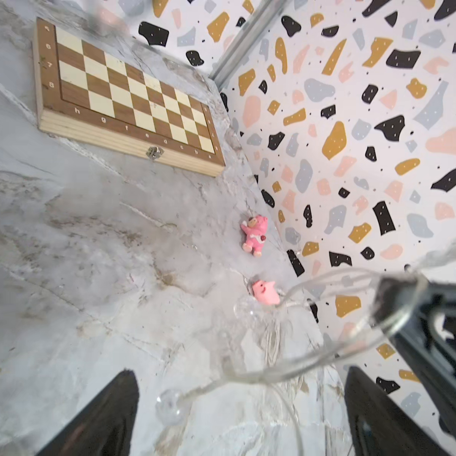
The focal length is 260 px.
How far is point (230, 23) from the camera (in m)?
0.504
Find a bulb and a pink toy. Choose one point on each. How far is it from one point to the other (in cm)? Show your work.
Bulb: at (171, 406), depth ≈ 24.8 cm
Pink toy: at (255, 227), depth ≈ 41.6 cm
Offset in the image plane ≈ 19.1 cm
Depth offset = 41.6 − 24.8 = 16.8 cm
Straight-line distance = √(offset in the image plane² + depth offset²) = √(19.1² + 16.8²) = 25.4 cm
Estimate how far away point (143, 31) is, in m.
0.456
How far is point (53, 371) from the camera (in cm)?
19.8
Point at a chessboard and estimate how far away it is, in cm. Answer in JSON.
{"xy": [106, 105], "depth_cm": 29.3}
